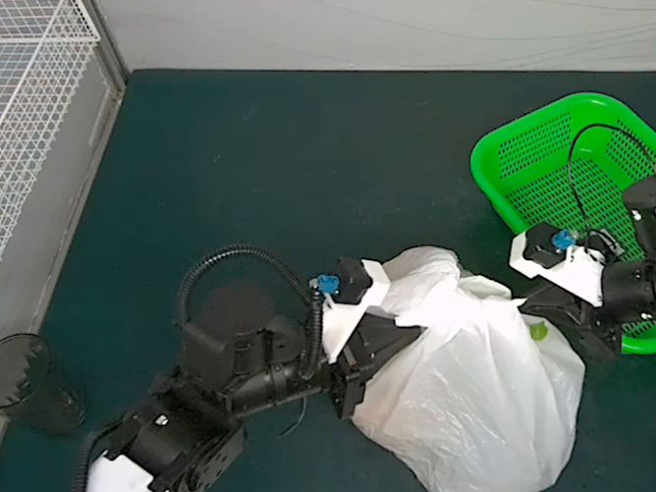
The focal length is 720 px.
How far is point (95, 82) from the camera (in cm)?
122.6
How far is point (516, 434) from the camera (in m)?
0.724
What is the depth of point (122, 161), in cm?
113.5
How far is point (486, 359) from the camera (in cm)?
69.2
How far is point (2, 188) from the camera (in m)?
0.645
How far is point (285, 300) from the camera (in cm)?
59.3
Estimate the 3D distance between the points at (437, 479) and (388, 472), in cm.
7.8
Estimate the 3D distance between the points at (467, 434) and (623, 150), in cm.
50.8
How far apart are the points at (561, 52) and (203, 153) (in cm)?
61.1
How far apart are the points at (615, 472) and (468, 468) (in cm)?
19.9
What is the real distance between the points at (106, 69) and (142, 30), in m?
0.101
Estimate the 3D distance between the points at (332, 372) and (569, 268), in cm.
23.2
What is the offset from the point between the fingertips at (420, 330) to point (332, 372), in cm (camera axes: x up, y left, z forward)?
-2.1, 7.8, -6.7
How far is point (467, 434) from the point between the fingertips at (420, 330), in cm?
12.9
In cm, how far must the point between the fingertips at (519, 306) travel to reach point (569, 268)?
13.2
